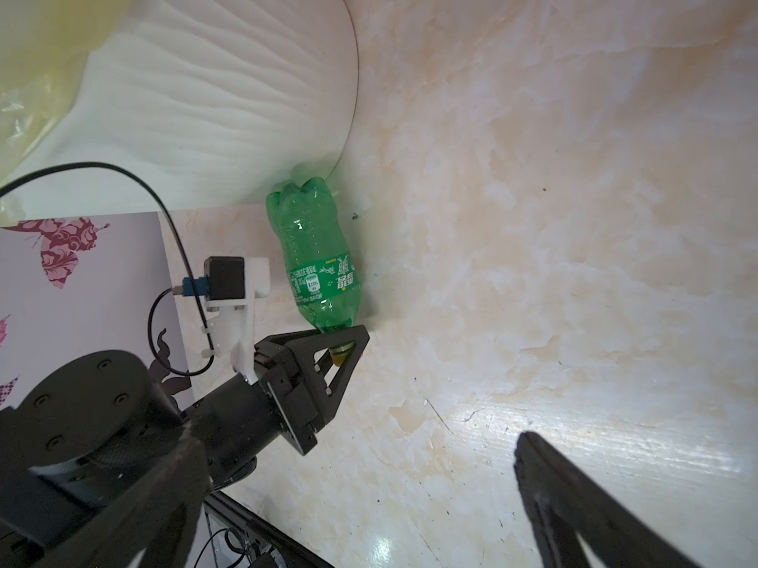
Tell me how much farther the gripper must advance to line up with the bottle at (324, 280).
Approximately 0.188 meters.
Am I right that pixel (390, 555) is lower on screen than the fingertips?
Yes.
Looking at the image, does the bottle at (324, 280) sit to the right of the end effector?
No.
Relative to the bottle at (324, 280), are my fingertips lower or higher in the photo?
Lower.
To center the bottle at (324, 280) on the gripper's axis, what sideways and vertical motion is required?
0.029 meters to the left and 0.048 meters down.
